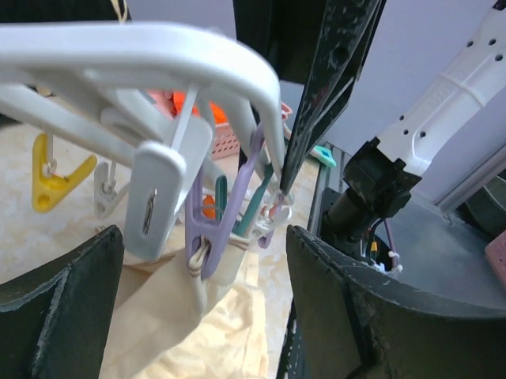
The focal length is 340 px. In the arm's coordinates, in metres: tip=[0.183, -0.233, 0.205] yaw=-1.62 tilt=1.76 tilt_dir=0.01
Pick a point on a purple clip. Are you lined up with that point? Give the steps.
Purple clip: at (216, 229)
Spot straight below the gripper: (204, 233)
Gap right in the picture ≈ 0.007 m
Gap up in the picture ≈ 0.010 m
Picture right, in the arm's axes = (cos(yaw), sin(yaw)) = (cos(-1.62), sin(-1.62)) = (-0.049, -0.999)
Picture up, in the arm's axes = (-sin(yaw), cos(yaw)) = (0.999, -0.049)
Move = gap right × picture right + gap up × picture up = 0.007 × (-0.049, -0.999) + 0.010 × (0.999, -0.049) = (0.010, -0.007) m
New position = tip + move = (0.183, -0.233) + (0.010, -0.007) = (0.193, -0.240) m
Distance to move = √(0.010² + (-0.007)²) = 0.012 m
Lined up (within 0.02 m)? 0.012 < 0.02, so yes
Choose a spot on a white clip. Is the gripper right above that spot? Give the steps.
White clip: at (103, 181)
Spot straight below the gripper: (204, 233)
Gap right in the picture ≈ -0.057 m
Gap up in the picture ≈ 0.103 m
Picture right, in the arm's axes = (cos(yaw), sin(yaw)) = (cos(-1.62), sin(-1.62)) = (-0.049, -0.999)
Picture up, in the arm's axes = (-sin(yaw), cos(yaw)) = (0.999, -0.049)
Move = gap right × picture right + gap up × picture up = -0.057 × (-0.049, -0.999) + 0.103 × (0.999, -0.049) = (0.106, 0.052) m
New position = tip + move = (0.183, -0.233) + (0.106, 0.052) = (0.289, -0.181) m
Distance to move = √(0.106² + 0.052²) = 0.118 m
Lined up (within 0.02 m)? 0.118 ≥ 0.02, so no
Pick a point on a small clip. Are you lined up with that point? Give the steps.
Small clip: at (52, 185)
Spot straight below the gripper: (204, 233)
Gap right in the picture ≈ -0.081 m
Gap up in the picture ≈ 0.057 m
Picture right, in the arm's axes = (cos(yaw), sin(yaw)) = (cos(-1.62), sin(-1.62)) = (-0.049, -0.999)
Picture up, in the arm's axes = (-sin(yaw), cos(yaw)) = (0.999, -0.049)
Move = gap right × picture right + gap up × picture up = -0.081 × (-0.049, -0.999) + 0.057 × (0.999, -0.049) = (0.061, 0.078) m
New position = tip + move = (0.183, -0.233) + (0.061, 0.078) = (0.244, -0.155) m
Distance to move = √(0.061² + 0.078²) = 0.099 m
Lined up (within 0.02 m)? 0.099 ≥ 0.02, so no
